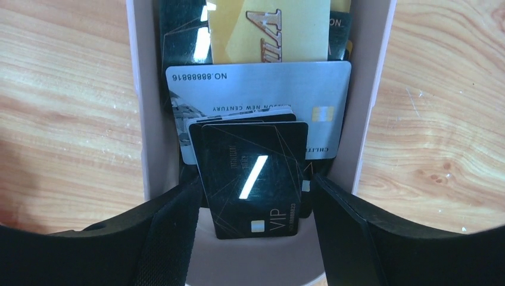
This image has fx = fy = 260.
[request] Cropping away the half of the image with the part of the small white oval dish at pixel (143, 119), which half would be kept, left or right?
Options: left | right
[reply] right
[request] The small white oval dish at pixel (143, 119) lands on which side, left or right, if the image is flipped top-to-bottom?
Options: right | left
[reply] left
